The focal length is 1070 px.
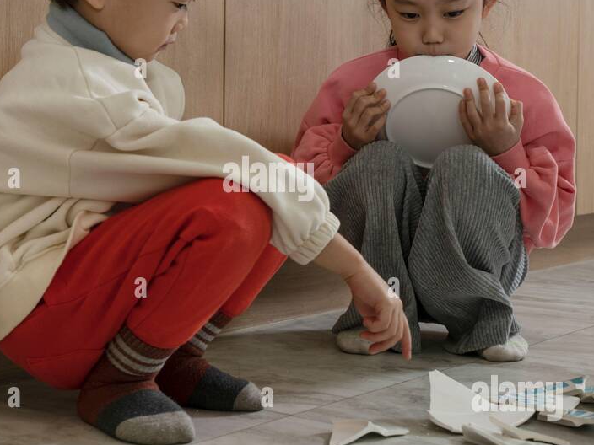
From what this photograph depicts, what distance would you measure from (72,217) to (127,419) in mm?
219

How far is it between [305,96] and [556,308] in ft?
1.96

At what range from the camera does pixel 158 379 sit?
4.03ft

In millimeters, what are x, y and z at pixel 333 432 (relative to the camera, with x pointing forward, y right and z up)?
(1076, 37, -211)

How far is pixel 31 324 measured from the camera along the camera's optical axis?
1.10 m

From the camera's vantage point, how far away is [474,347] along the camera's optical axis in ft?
4.93

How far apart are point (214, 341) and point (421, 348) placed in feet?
1.00

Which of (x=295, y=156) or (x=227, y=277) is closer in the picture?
(x=227, y=277)

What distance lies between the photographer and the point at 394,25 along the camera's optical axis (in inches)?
64.5

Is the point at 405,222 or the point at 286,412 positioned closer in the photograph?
the point at 286,412

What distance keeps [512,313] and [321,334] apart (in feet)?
1.02

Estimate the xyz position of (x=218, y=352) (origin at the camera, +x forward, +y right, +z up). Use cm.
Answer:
(151, -11, -18)

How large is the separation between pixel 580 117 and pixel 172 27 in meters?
1.50

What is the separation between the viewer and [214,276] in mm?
1070

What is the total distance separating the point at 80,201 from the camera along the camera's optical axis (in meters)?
1.12

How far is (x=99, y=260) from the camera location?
108 centimetres

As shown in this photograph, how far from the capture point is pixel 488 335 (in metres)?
1.50

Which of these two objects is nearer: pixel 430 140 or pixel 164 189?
pixel 164 189

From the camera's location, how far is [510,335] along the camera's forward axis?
156 centimetres

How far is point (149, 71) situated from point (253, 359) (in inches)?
17.5

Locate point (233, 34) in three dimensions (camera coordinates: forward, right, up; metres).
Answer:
(1.58, -0.09, 0.28)
